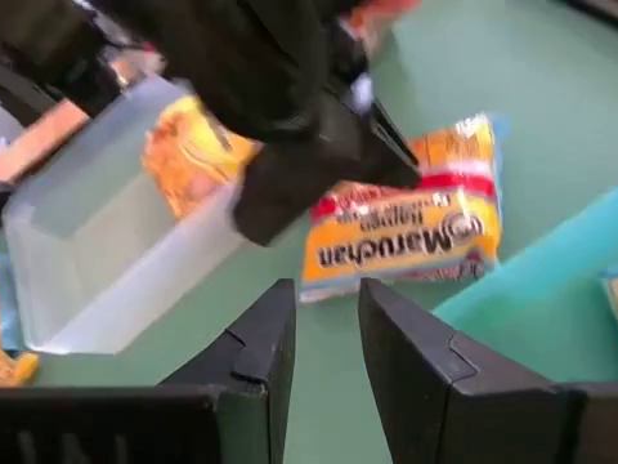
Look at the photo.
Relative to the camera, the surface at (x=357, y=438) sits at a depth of 9.9 inches.
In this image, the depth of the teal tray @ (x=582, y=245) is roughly 8.4 inches.
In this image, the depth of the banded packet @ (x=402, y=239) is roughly 9.7 inches.
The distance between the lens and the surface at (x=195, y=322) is 13.1 inches.
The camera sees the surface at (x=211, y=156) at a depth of 13.9 inches.
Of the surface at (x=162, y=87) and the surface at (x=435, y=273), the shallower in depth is the surface at (x=435, y=273).
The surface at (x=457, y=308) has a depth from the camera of 8.3 inches.
